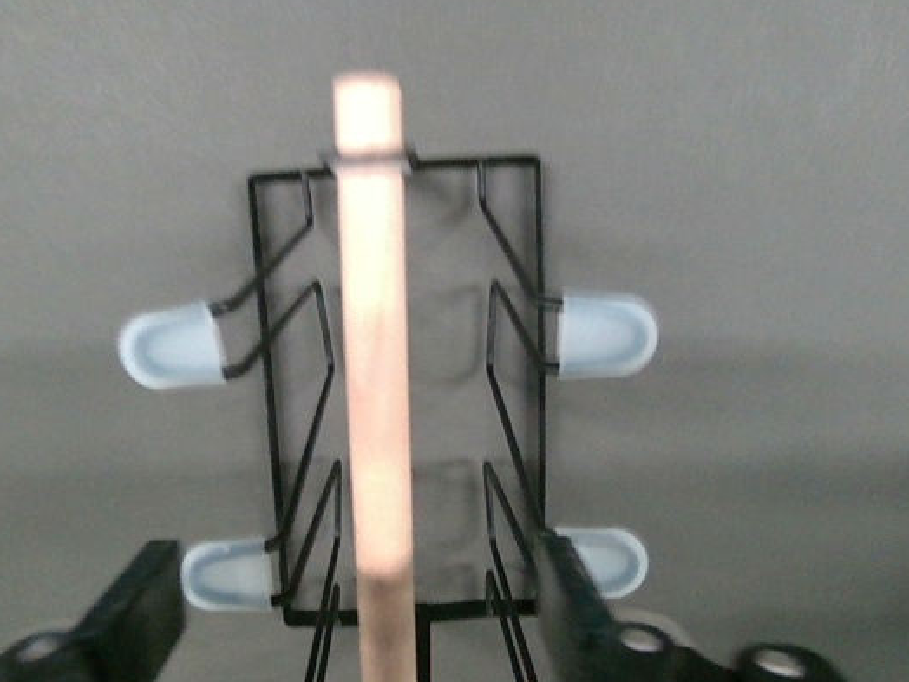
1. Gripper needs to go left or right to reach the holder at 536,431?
Right
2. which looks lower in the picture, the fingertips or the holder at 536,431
The fingertips
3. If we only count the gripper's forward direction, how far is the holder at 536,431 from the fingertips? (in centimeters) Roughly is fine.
Approximately 17 centimeters
